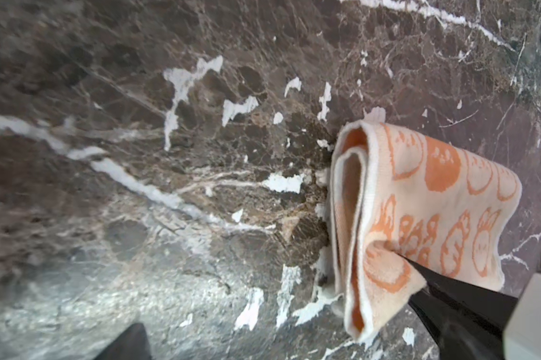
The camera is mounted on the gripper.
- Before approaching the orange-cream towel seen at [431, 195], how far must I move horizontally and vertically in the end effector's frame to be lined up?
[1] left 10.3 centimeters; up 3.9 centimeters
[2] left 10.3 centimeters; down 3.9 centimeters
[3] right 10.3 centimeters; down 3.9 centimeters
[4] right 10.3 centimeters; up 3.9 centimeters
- [3]
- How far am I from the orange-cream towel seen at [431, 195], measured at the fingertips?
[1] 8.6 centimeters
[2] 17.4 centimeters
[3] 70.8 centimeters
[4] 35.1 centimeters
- [2]
